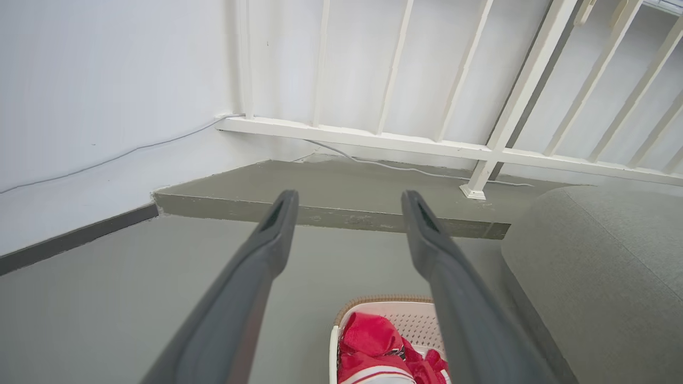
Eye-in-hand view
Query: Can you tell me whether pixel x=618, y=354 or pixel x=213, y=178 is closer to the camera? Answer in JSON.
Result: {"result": "pixel x=618, y=354"}
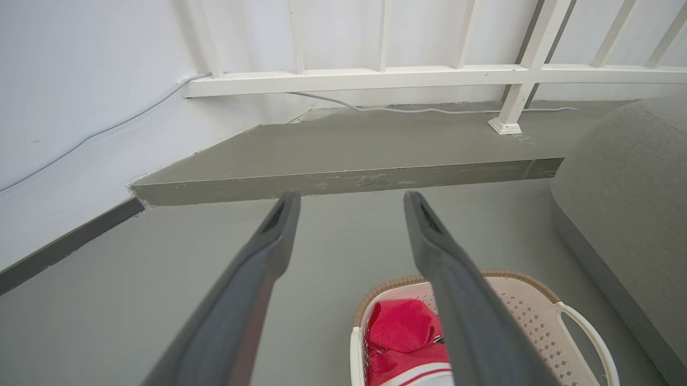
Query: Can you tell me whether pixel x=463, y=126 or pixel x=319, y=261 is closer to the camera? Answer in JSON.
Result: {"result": "pixel x=319, y=261"}
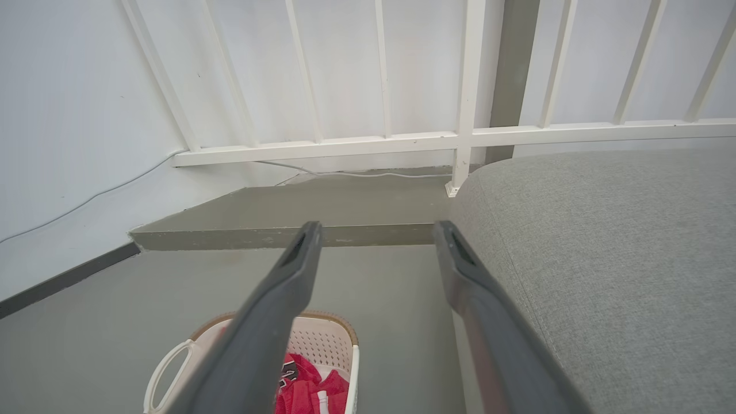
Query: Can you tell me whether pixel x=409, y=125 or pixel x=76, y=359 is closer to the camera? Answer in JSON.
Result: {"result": "pixel x=76, y=359"}
